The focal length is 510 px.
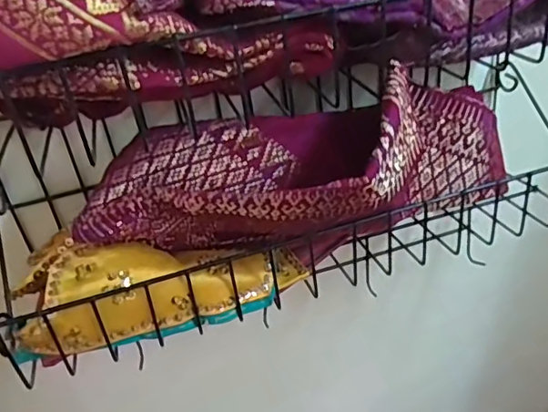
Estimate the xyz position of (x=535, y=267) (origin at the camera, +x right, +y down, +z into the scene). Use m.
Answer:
(0.336, 0.079, 0.657)

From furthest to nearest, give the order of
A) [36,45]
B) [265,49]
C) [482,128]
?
[482,128] → [265,49] → [36,45]

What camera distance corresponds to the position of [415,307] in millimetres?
748

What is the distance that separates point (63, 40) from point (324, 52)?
0.449 feet

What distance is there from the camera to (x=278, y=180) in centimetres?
31.7

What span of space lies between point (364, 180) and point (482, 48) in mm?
128

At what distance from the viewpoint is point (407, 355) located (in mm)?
756

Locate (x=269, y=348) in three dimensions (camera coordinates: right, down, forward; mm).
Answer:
(-6, 220, 790)

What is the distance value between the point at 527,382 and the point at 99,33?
69.8cm

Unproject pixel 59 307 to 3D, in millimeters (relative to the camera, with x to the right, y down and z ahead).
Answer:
(-122, 58, 292)

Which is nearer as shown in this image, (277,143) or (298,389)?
(277,143)

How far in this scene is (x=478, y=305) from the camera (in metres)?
0.708

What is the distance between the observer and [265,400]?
2.534ft

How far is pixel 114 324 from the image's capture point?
305 millimetres

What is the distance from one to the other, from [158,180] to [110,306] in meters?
0.079

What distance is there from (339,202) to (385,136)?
0.043 m

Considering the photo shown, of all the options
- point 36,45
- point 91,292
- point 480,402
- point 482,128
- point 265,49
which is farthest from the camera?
point 480,402

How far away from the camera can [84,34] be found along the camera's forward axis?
222mm

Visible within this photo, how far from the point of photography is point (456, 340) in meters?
0.731

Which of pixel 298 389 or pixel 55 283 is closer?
pixel 55 283

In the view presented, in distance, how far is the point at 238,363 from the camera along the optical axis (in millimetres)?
782

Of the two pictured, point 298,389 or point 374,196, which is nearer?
point 374,196

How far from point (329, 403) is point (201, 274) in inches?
21.17
